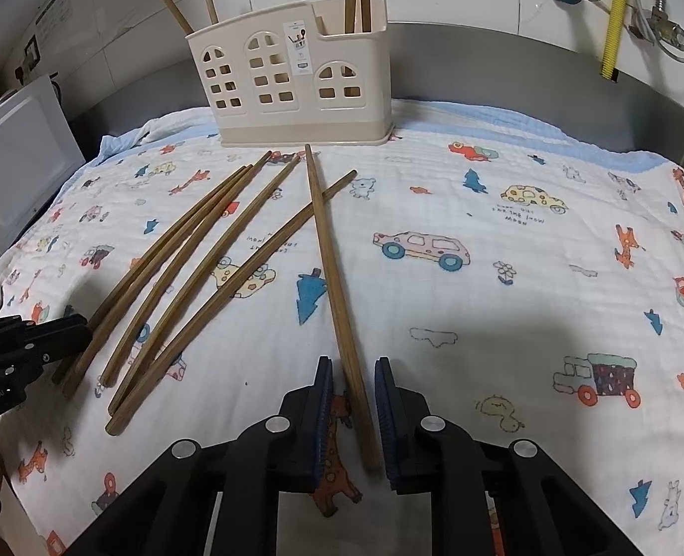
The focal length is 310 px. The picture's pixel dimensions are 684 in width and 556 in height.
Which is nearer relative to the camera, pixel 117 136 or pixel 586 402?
pixel 586 402

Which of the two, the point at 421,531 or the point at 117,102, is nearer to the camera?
the point at 421,531

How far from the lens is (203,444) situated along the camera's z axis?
0.111 metres

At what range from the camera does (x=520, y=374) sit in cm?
11.5

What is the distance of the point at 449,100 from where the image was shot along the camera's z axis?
1.012ft

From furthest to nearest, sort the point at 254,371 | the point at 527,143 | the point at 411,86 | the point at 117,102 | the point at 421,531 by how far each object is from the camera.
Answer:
the point at 117,102 → the point at 411,86 → the point at 527,143 → the point at 254,371 → the point at 421,531

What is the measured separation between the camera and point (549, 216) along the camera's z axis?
178 mm

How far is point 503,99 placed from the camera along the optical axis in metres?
0.285

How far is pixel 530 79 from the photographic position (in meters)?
0.252

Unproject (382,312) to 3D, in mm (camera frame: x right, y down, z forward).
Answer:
(20, 16, 146)

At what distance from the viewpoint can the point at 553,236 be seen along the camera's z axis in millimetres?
166

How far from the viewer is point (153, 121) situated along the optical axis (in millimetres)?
384

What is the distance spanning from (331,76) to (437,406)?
0.253 m

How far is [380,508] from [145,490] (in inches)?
3.21

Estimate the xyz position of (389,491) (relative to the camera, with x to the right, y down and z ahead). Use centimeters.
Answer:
(1.7, 7.9, 9.3)

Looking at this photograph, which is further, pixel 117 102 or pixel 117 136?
pixel 117 136

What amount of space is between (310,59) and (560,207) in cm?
23.2

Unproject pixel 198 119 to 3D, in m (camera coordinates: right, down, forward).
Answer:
(-0.209, -0.231, 0.369)

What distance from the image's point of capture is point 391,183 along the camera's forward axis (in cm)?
21.7

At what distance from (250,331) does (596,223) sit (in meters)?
0.248

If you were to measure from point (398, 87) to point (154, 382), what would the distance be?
37.5 centimetres

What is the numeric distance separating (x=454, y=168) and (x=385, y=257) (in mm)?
117

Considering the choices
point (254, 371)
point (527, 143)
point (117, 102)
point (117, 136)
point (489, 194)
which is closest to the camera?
point (254, 371)
